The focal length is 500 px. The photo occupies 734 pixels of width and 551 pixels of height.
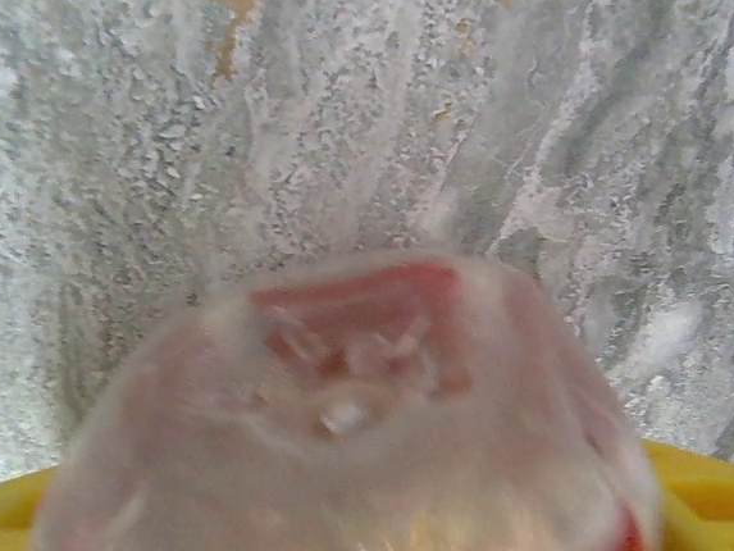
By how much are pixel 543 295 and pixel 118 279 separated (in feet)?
0.269

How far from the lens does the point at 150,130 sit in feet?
0.245

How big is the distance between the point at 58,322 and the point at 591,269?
0.336ft

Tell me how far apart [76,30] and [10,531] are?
0.065 m

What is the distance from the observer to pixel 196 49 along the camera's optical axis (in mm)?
73

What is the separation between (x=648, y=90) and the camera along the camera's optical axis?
0.323ft

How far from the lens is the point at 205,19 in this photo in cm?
7.2

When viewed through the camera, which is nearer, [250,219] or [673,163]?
[250,219]

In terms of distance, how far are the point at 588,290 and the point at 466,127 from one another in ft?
0.157

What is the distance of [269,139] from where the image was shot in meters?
0.080

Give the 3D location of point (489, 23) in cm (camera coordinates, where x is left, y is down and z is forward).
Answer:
(-2.1, -4.3, 8.5)

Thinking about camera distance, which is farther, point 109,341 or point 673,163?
point 673,163

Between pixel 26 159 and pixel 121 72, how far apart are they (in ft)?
0.060

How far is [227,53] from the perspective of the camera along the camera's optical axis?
7.5 centimetres

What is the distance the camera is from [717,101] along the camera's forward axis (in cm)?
10.5

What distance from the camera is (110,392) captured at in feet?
0.277

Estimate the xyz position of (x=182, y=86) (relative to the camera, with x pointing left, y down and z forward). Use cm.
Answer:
(2.7, -2.8, 7.4)

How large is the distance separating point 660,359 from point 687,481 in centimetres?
6.3

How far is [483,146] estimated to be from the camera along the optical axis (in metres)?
0.092

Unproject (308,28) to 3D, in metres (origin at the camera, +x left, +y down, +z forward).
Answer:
(0.009, -0.038, 0.077)

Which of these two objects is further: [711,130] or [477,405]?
[711,130]
